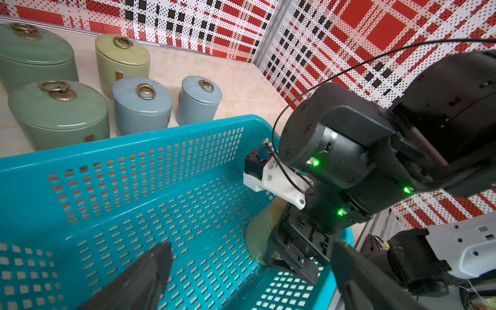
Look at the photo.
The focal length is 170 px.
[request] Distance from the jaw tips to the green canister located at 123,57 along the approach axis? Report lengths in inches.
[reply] Approx. 10.6 in
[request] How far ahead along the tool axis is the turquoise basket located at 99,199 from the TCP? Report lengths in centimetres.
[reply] Approx. 10.1 cm
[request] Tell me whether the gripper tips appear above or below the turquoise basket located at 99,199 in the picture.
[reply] Below
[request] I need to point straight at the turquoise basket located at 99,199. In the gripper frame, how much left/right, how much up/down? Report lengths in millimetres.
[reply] Left 183 mm / down 53 mm
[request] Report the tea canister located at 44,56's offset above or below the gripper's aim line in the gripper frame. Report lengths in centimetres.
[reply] Up 9.1 cm
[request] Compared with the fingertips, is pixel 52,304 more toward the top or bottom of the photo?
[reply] Bottom
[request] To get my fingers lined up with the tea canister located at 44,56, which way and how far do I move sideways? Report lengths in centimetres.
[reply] Left 26.8 cm
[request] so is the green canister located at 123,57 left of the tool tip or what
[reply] Yes
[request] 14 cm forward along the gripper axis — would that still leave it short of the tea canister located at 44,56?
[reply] Yes
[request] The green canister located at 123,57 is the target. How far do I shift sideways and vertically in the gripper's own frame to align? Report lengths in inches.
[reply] Left 8.5 in / up 3.6 in
